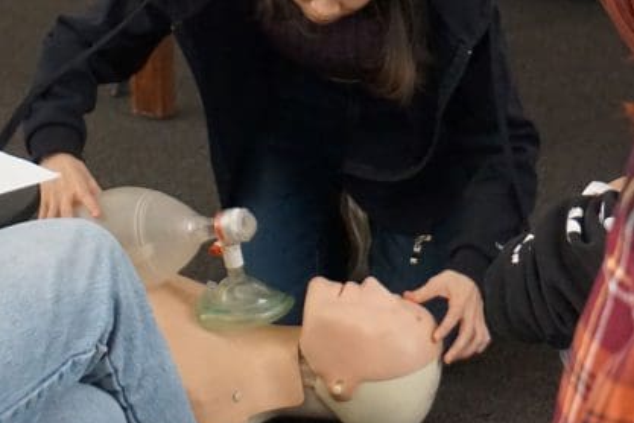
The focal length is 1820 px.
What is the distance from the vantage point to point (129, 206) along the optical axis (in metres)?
2.27

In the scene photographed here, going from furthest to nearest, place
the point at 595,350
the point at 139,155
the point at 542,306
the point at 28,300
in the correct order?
1. the point at 139,155
2. the point at 542,306
3. the point at 28,300
4. the point at 595,350

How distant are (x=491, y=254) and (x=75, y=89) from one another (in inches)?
20.4

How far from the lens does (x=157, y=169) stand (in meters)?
2.92

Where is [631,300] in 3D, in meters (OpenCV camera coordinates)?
(0.12, 0.03, 0.67)

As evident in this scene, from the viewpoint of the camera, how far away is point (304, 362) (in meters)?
2.07

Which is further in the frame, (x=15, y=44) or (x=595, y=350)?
(x=15, y=44)

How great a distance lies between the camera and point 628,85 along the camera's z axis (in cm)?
329

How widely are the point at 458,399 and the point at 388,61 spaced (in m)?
0.44

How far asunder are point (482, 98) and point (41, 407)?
1057mm

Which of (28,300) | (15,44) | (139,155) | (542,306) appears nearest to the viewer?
(28,300)

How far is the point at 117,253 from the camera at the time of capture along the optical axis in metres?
1.21

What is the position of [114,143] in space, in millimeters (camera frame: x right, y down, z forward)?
(-339, -113, 3039)

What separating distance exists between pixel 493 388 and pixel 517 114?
348mm

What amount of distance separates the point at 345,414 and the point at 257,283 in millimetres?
230

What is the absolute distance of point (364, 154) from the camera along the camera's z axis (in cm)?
224

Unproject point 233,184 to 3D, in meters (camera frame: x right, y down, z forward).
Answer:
(-0.11, -0.03, 2.32)

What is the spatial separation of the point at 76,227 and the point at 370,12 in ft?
2.96

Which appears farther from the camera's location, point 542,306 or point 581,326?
point 542,306

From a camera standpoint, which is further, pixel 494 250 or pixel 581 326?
pixel 494 250

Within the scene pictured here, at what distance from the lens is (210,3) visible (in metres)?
2.11

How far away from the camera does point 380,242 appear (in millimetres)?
2356

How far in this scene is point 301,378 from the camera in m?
2.08
